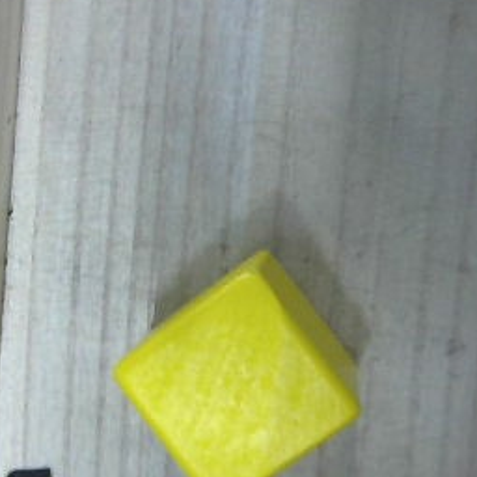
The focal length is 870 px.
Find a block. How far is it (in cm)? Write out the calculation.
Location: (245, 382)
Opposite edges: (186, 305), (300, 457)
Apparent span = √((300 - 186)² + (457 - 305)²) = 190 px
True span ≈ 4.9 cm
Distance = focal length × true span / apparent span = 870 × 4.9 / 190 = 22.4 cm
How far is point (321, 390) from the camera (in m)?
0.226
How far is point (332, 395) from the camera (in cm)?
22.6
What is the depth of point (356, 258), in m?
0.269
